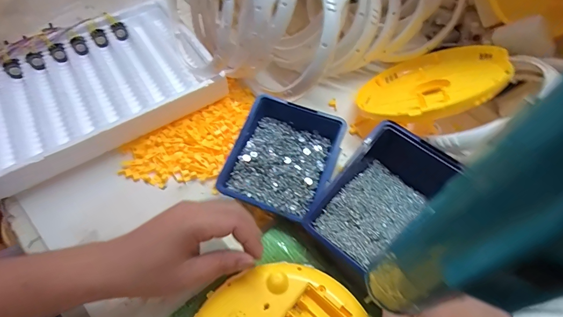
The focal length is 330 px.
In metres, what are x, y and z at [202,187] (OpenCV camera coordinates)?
(-0.104, 0.038, 0.431)

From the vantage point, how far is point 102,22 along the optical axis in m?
0.541

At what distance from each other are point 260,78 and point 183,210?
301mm

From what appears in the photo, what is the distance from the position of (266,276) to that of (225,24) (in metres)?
0.297

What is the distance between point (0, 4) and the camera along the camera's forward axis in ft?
1.744

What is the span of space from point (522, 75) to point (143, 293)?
0.520m

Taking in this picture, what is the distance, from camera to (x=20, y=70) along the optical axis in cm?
50.2

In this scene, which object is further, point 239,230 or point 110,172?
point 110,172

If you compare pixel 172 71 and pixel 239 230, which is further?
pixel 172 71

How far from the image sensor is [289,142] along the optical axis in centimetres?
42.7

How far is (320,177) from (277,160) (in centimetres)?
5.9

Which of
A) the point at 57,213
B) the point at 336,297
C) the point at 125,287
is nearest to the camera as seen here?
the point at 125,287

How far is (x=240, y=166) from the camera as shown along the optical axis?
0.400 meters

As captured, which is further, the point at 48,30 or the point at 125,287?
the point at 48,30

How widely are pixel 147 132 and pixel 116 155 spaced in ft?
0.168

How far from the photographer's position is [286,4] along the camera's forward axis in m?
0.412

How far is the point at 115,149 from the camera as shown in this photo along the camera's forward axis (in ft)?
1.443

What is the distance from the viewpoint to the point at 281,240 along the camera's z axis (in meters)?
0.379

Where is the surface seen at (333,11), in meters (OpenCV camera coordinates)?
(0.061, -0.173, 0.388)

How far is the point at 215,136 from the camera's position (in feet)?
1.478

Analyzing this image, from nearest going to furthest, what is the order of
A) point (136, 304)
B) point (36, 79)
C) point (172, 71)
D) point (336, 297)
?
point (336, 297) < point (136, 304) < point (36, 79) < point (172, 71)

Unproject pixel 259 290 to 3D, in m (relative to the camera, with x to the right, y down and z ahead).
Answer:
(-0.021, 0.126, 0.314)

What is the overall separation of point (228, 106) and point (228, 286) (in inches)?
10.08
